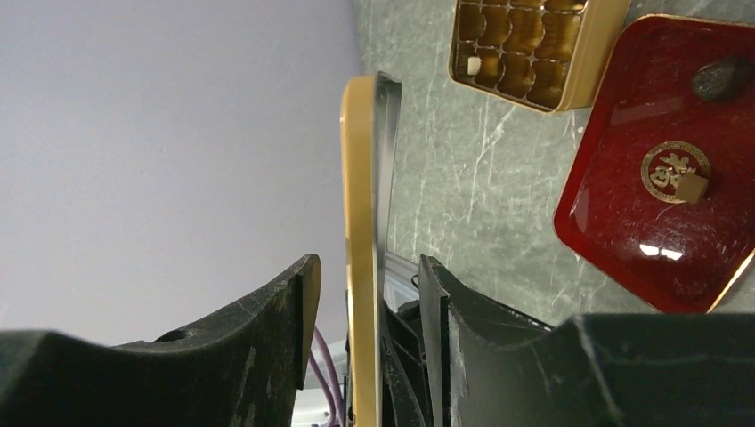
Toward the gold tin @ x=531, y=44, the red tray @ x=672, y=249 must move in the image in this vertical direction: up.
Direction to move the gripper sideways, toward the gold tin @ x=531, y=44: right.
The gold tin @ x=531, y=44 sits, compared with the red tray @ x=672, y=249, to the left in the photo.
